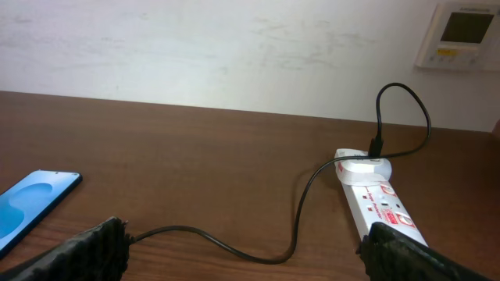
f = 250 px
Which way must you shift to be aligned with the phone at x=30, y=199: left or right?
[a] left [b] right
[a] left
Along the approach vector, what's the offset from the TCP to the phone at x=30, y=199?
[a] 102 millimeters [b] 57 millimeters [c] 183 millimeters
[c] 183 millimeters
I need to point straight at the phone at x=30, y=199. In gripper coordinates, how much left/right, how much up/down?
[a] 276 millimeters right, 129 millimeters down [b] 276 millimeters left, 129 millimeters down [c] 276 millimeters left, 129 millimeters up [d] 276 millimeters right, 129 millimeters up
[b] 276 millimeters left, 129 millimeters down
